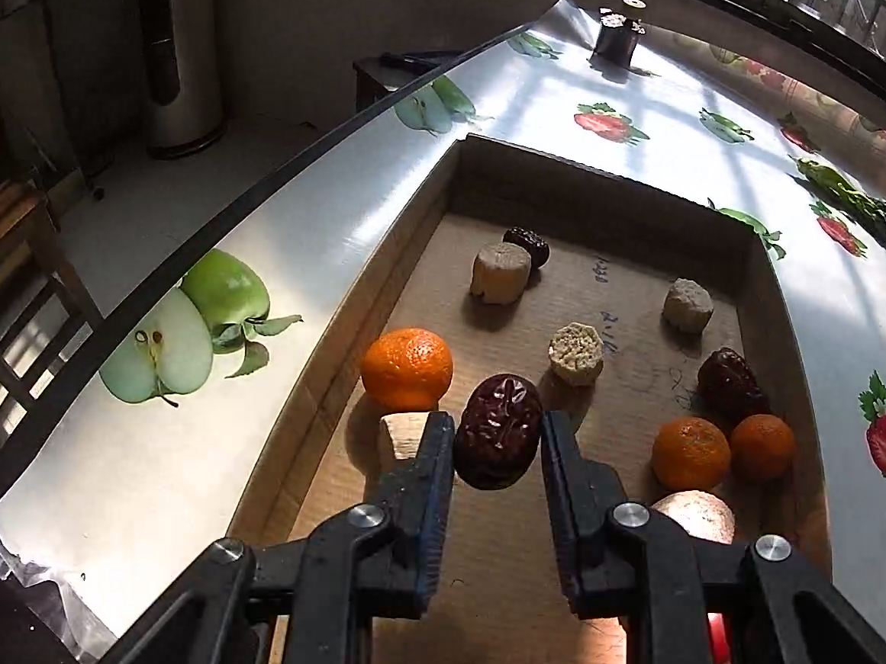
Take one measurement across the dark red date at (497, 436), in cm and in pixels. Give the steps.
Real size ≈ 3.2 cm
Opposite edges: (482, 490), (516, 374)
Size in pixels = √((516 - 482)² + (490 - 374)²) = 121 px
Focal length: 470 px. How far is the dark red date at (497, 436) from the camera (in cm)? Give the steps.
Depth = focal length · real size / size in pixels = 470 · 3.2 / 121 = 12.4 cm
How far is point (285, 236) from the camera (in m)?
0.223
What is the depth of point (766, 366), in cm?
22.0
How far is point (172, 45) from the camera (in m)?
1.149
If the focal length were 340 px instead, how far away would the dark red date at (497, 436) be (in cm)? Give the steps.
Depth = focal length · real size / size in pixels = 340 · 3.2 / 121 = 9.0 cm
